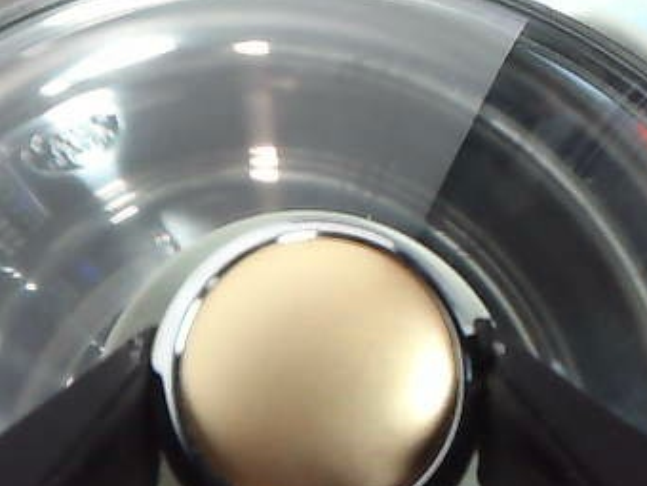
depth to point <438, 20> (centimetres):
17.4
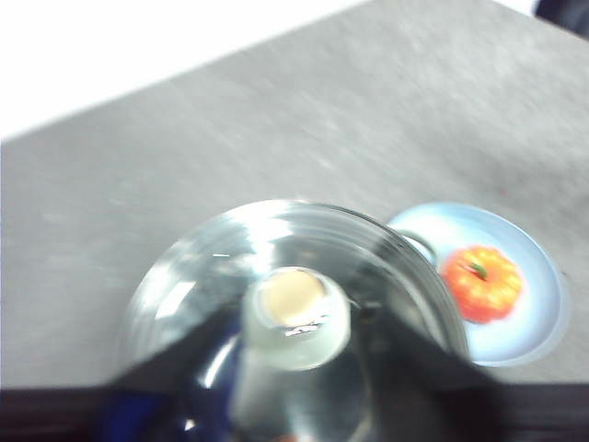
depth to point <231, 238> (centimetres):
35.5
